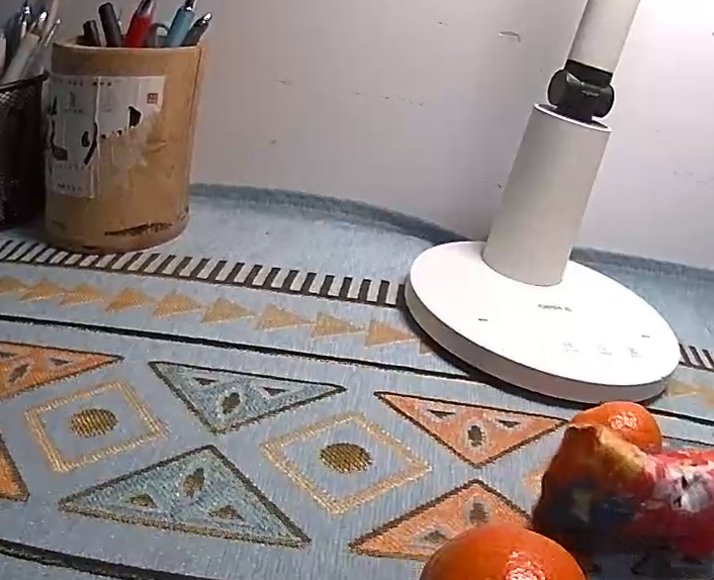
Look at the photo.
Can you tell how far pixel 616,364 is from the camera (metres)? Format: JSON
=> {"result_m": 0.286}
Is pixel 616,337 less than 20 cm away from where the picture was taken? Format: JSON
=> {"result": false}
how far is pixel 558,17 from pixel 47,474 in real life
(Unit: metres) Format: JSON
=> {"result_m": 0.374}
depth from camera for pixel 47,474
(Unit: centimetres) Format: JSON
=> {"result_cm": 19.5}
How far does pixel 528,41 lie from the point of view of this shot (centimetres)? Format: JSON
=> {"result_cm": 37.4}
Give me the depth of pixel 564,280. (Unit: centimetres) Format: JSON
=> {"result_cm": 37.1}
